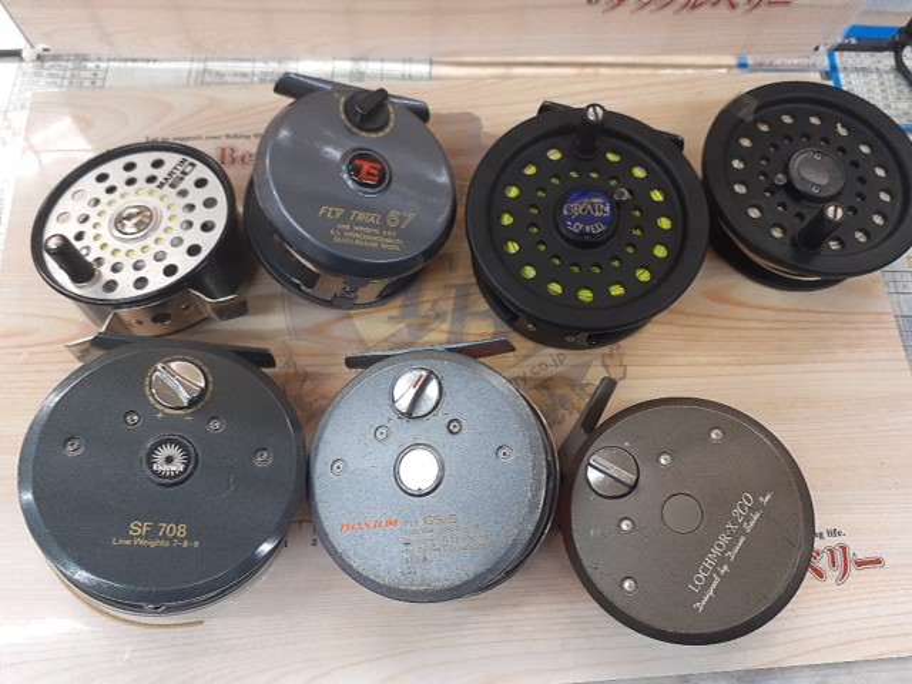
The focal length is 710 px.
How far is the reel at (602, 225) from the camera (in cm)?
26.8
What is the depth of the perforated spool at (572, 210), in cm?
26.8
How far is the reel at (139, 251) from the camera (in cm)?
26.1
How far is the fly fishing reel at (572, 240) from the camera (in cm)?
26.8
